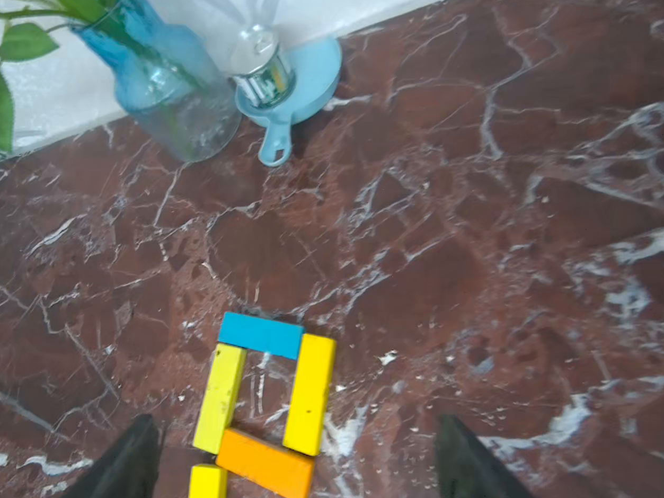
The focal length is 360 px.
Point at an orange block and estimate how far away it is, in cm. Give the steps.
Location: (267, 464)
Edge pixels: (220, 449), (310, 482)
Size in the image = √((310 - 220)² + (482 - 449)²) = 96 px
Physical size ≈ 8.8 cm
Depth = focal length · physical size / size in the image = 360 · 8.8 / 96 = 33.0 cm
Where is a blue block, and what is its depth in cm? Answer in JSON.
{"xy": [257, 334], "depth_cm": 36.0}
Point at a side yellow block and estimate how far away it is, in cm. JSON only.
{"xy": [207, 489], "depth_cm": 32.3}
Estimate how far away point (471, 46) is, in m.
0.411
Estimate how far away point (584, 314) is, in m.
0.284
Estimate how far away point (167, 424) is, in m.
0.374
